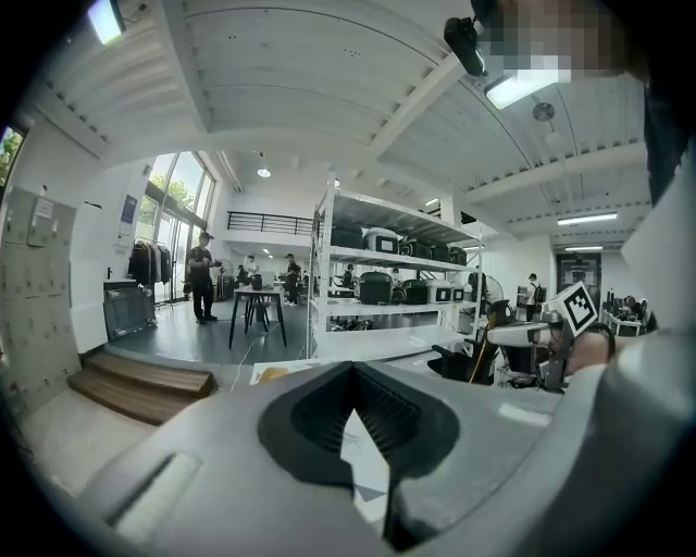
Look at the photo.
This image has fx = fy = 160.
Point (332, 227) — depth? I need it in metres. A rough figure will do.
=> I'd say 1.19 m.
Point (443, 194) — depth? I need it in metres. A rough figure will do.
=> I'd say 2.15 m.
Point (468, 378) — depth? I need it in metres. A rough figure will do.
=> I'd say 1.02 m.
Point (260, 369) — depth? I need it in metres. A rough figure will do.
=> I'd say 0.71 m.
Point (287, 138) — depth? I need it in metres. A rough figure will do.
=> I'd say 1.37 m.
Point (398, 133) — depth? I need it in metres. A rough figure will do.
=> I'd say 1.22 m.
